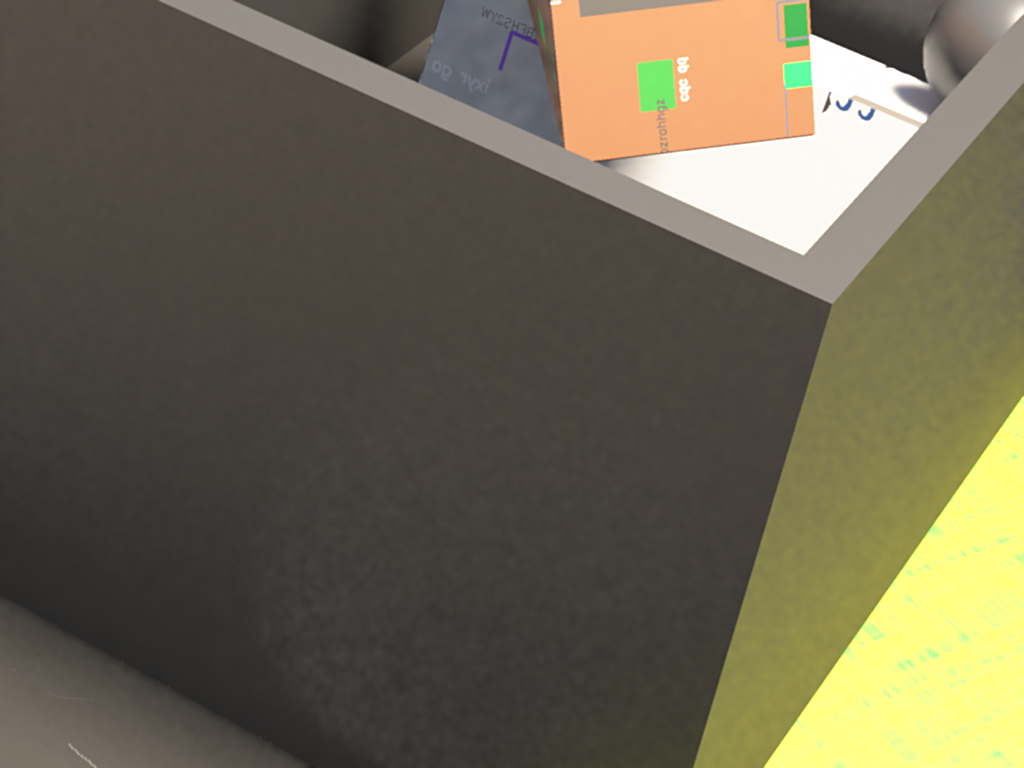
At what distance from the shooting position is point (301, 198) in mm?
615

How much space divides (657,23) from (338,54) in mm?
146

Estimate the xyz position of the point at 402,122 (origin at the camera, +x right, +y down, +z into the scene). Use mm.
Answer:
(-25, -61, 588)

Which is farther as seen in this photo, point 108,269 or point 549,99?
point 549,99

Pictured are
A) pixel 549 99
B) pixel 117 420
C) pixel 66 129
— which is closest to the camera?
pixel 66 129

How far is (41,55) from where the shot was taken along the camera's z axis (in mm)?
635

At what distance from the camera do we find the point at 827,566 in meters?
0.69

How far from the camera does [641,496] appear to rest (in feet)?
1.99

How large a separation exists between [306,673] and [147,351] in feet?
0.34

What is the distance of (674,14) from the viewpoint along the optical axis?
0.72 metres

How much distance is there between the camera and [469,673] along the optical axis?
0.67m

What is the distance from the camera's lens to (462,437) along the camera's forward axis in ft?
2.06

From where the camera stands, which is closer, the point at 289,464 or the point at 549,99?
the point at 289,464

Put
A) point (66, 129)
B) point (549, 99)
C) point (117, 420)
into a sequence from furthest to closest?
point (549, 99), point (117, 420), point (66, 129)

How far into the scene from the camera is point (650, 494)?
0.61m

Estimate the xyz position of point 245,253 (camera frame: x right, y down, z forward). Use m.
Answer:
(-0.067, -0.033, 0.634)

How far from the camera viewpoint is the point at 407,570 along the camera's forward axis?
0.66 m

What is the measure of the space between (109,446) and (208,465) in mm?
34

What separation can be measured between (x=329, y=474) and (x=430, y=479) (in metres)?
0.03

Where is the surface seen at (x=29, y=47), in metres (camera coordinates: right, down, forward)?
(-0.122, -0.085, 0.636)

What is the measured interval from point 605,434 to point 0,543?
0.22 meters

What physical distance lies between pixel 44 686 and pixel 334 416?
14.5 centimetres
